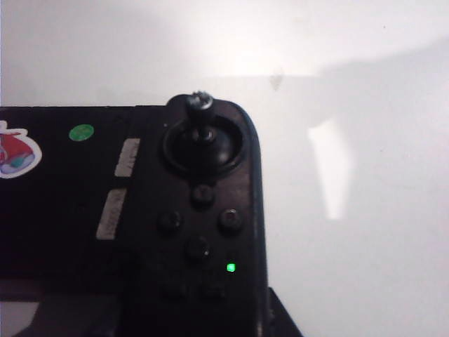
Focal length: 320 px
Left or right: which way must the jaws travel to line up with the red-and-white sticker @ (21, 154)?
left
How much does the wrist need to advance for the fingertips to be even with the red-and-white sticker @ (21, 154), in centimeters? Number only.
4.5
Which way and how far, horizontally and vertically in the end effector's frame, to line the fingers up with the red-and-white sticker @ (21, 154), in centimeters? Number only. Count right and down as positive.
-7.2, -2.1
